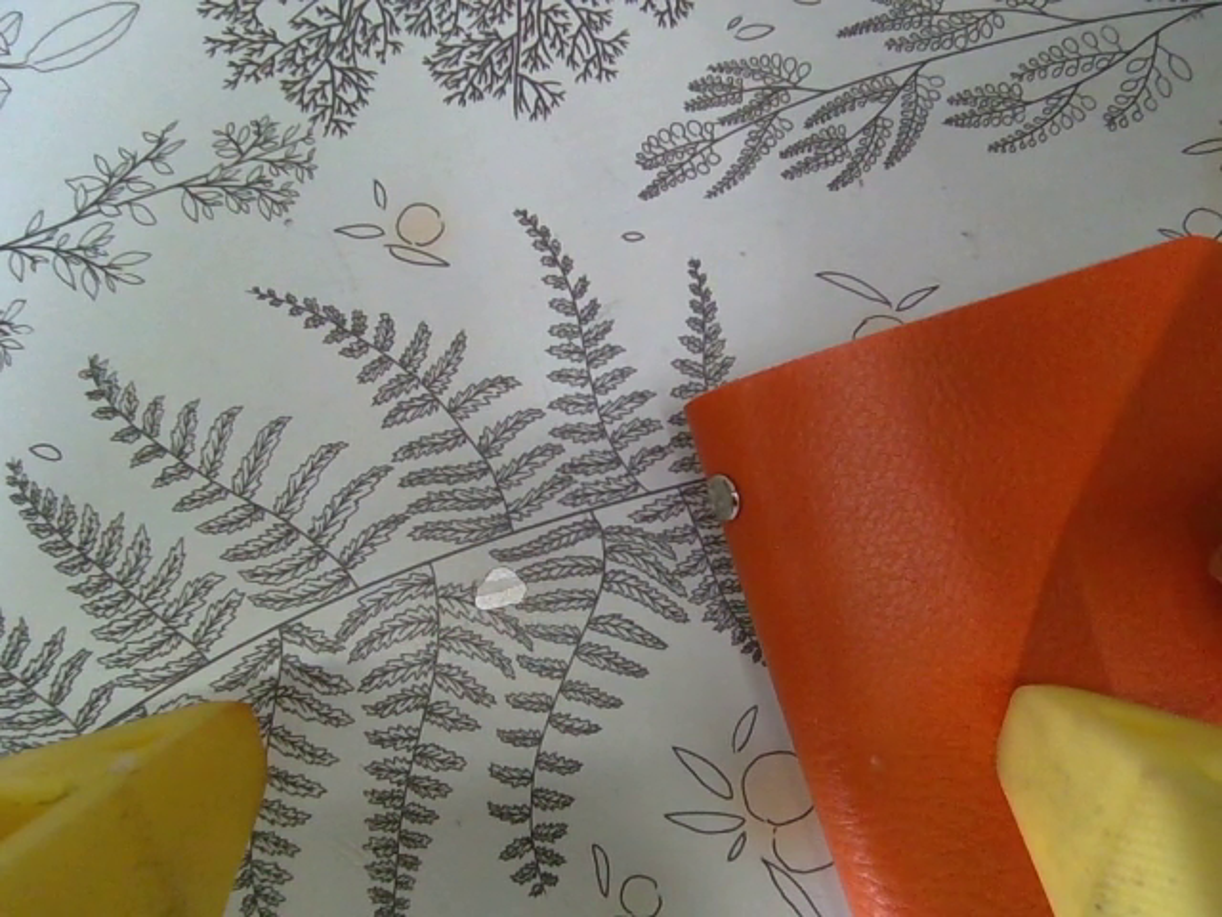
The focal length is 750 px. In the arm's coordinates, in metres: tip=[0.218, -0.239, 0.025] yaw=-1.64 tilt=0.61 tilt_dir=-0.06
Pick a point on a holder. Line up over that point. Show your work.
Holder: pixel (955, 554)
Going straight down, the gripper lands at: (632, 713)
Gap right in the picture ~ 0.041 m
Gap up in the picture ~ 0.022 m
Picture right, in the arm's axes = (cos(yaw), sin(yaw)) = (cos(-1.64), sin(-1.64)) = (-0.069, -0.998)
Picture up, in the arm's axes = (-sin(yaw), cos(yaw)) = (0.998, -0.069)
Move = gap right * picture right + gap up * picture up = 0.041 * (-0.069, -0.998) + 0.022 * (0.998, -0.069) = (0.019, -0.042) m
Target = tip + move = (0.218, -0.239) + (0.019, -0.042) = (0.237, -0.281) m
Length of the move = sqrt(0.019**2 + (-0.042)**2) = 0.046 m
Lined up to begin with (within 0.02 m)? 0.046 >= 0.02, so no
